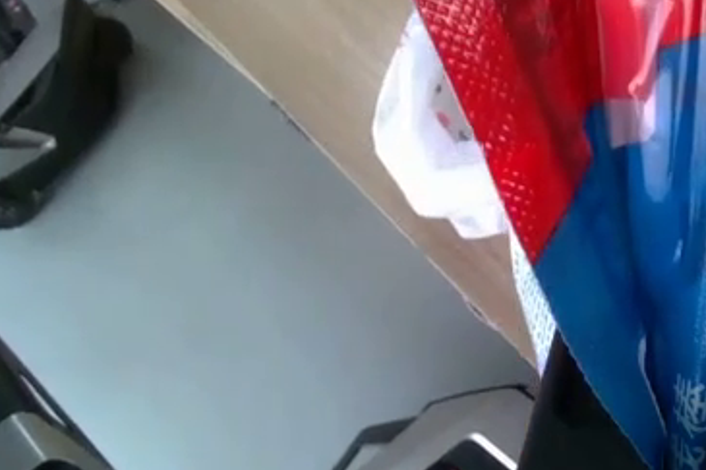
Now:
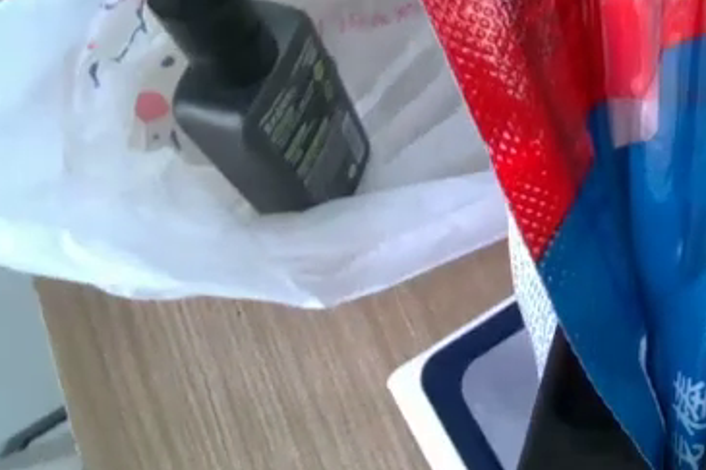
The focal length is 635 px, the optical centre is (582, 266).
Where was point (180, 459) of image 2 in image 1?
hidden
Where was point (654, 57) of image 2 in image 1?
moved
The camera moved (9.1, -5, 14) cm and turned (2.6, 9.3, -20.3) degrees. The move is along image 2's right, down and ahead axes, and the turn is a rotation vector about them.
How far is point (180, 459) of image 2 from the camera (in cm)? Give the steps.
Same point in image 1: hidden, so can't triangulate
Estimated depth ≈ 27.8 cm
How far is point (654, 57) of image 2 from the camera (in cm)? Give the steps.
Same point in image 1: it moved, so can't triangulate
Estimated depth ≈ 7.5 cm
